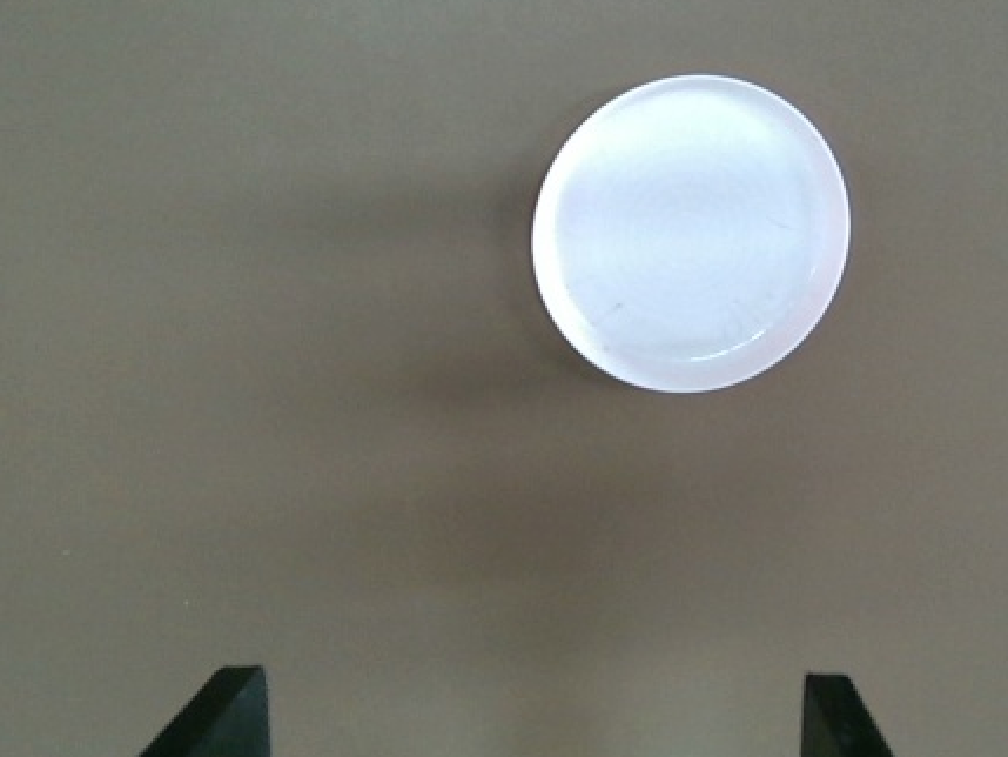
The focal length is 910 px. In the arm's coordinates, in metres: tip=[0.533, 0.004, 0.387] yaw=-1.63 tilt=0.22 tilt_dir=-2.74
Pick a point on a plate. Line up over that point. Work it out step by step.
Plate: pixel (694, 219)
Going straight down, the gripper lands at: (510, 262)
Gap right in the image ≈ 0.109 m
Gap up in the image ≈ 0.022 m
Image right, in the arm's axes = (cos(yaw), sin(yaw)) = (cos(-1.63), sin(-1.63)) = (-0.059, -0.998)
Image up, in the arm's axes = (-sin(yaw), cos(yaw)) = (0.998, -0.059)
Move = gap right × image right + gap up × image up = 0.109 × (-0.059, -0.998) + 0.022 × (0.998, -0.059) = (0.016, -0.110) m
Target = tip + move = (0.533, 0.004) + (0.016, -0.110) = (0.549, -0.106) m
Distance to move = √(0.016² + (-0.110)²) = 0.111 m
Lined up before moving (within 0.02 m)? 0.111 ≥ 0.02, so no
